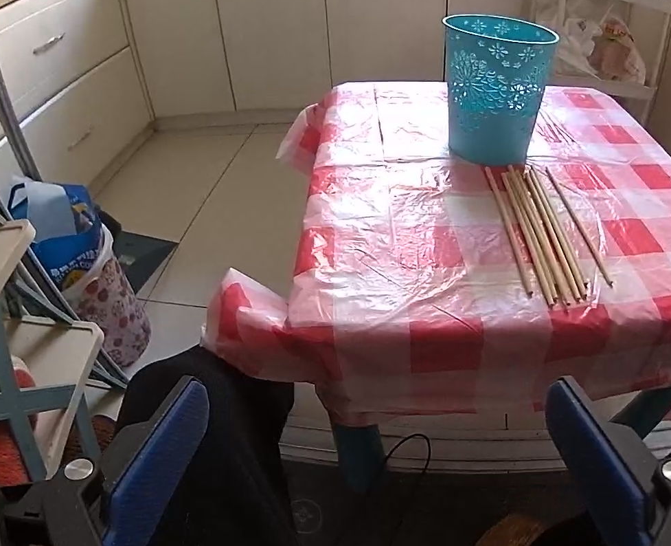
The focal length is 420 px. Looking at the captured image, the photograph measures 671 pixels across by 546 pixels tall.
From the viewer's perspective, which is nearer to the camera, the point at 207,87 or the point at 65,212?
the point at 65,212

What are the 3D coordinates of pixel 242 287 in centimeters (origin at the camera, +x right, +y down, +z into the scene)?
(-8.3, 1.3, 36.9)

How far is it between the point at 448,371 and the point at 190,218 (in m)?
1.016

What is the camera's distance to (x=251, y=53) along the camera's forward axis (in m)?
1.301

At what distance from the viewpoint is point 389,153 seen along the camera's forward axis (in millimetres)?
495

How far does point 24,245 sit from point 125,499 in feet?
1.229

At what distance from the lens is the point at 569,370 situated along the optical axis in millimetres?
317

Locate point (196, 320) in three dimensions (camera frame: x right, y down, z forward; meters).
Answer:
(-0.313, 0.107, 0.912)

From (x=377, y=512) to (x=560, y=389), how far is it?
60.9 centimetres

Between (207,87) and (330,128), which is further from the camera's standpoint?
(207,87)

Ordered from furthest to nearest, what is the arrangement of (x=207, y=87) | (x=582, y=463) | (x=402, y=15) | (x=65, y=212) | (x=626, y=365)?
(x=207, y=87) > (x=402, y=15) > (x=65, y=212) > (x=626, y=365) > (x=582, y=463)

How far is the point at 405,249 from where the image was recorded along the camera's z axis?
373 mm

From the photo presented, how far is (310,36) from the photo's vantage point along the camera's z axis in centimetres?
122.7

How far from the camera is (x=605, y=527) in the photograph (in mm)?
64

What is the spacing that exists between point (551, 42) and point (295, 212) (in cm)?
85.4

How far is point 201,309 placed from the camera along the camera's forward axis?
0.934m

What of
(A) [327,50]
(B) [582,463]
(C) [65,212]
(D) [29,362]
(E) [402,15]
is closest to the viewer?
(B) [582,463]

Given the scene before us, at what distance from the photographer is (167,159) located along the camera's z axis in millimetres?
1422

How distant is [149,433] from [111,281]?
0.743 m

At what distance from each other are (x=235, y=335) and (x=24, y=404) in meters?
0.236

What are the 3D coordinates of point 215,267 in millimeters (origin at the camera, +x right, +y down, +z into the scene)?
(-298, -14, 1023)

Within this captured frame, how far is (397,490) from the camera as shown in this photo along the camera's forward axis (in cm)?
61.6
